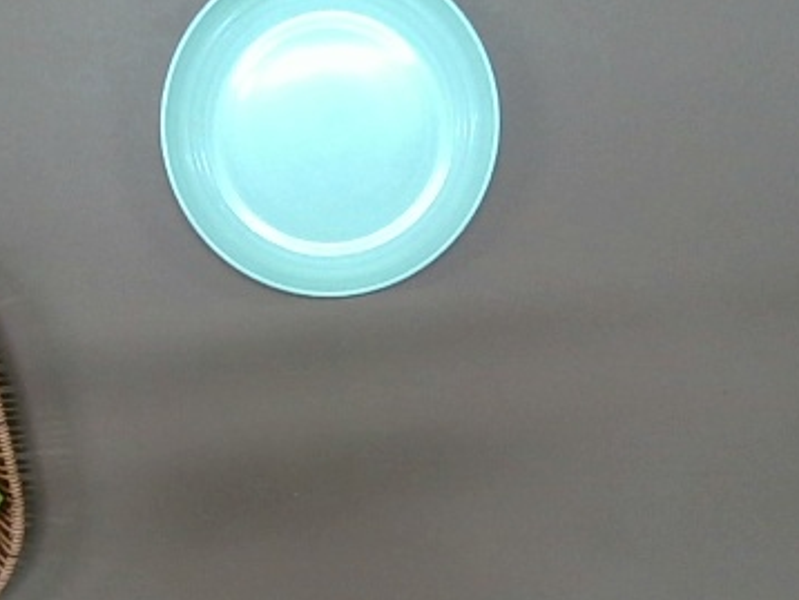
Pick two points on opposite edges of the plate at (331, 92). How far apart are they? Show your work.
Real size ~ 19.7 cm
Opposite edges: (161, 122), (498, 122)
Size in the image = 498 - 161 = 337 px
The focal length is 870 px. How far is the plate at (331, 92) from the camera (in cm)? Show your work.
Distance from the camera = focal length * real size / size in the image = 870 * 19.7 / 337 = 50.9 cm
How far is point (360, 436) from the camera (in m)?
0.571
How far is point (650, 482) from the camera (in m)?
0.580
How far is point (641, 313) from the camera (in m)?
0.554
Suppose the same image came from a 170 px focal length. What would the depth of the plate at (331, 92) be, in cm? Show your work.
Distance from the camera = focal length * real size / size in the image = 170 * 19.7 / 337 = 9.9 cm
